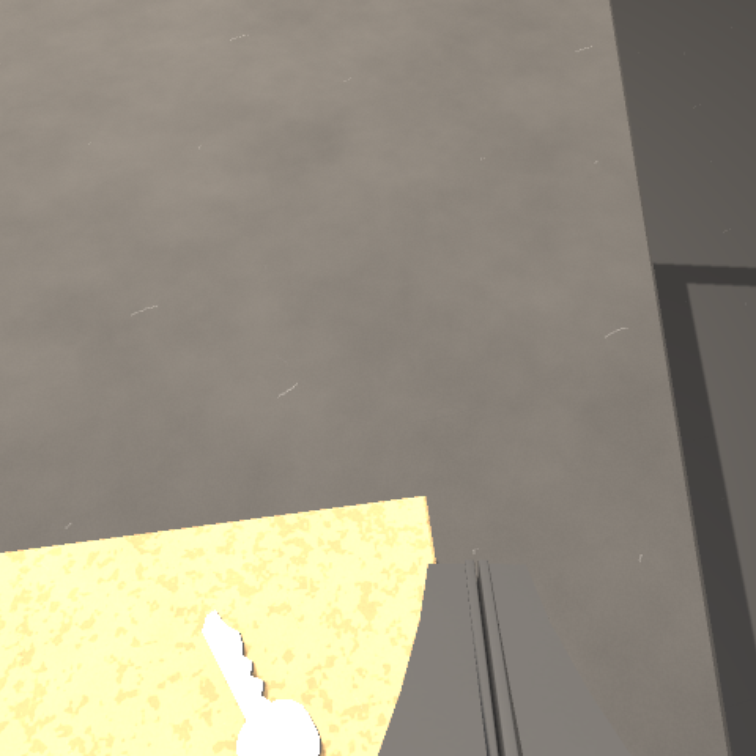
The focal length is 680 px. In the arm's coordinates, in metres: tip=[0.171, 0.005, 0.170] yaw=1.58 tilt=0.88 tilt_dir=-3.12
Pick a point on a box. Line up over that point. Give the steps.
Box: at (144, 644)
Spot straight below the gripper: (452, 684)
Error right in the image: about -0.084 m
Error up in the image: about 0.004 m
Image right, in the arm's axes = (cos(yaw), sin(yaw)) = (cos(1.58), sin(1.58)) = (-0.009, 1.000)
Image up, in the arm's axes = (-sin(yaw), cos(yaw)) = (-1.000, -0.009)
Move = error right * image right + error up * image up = -0.084 * (-0.009, 1.000) + 0.004 * (-1.000, -0.009) = (-0.003, -0.084) m
Goal = tip + move = (0.171, 0.005) + (-0.003, -0.084) = (0.168, -0.079) m
Length of the move = sqrt((-0.003)^2 + (-0.084)^2) = 0.084 m
Lined up before the move (within 0.02 m)? 0.084 >= 0.02, so no
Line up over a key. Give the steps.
Key: at (262, 715)
Spot straight below the gripper: (452, 684)
Error right in the image: about -0.049 m
Error up in the image: about -0.014 m
Image right, in the arm's axes = (cos(yaw), sin(yaw)) = (cos(1.58), sin(1.58)) = (-0.009, 1.000)
Image up, in the arm's axes = (-sin(yaw), cos(yaw)) = (-1.000, -0.009)
Move = error right * image right + error up * image up = -0.049 * (-0.009, 1.000) + (-0.014) * (-1.000, -0.009) = (0.014, -0.049) m
Goal = tip + move = (0.171, 0.005) + (0.014, -0.049) = (0.185, -0.044) m
Length of the move = sqrt(0.014^2 + (-0.049)^2) = 0.051 m
Lined up before the move (within 0.02 m)? 0.051 >= 0.02, so no
